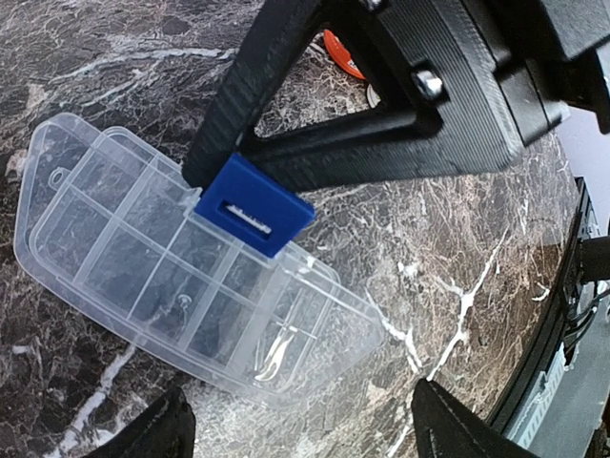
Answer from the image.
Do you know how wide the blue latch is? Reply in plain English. Approximately 2.4 cm.
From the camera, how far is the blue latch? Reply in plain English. Roughly 8.0 cm.
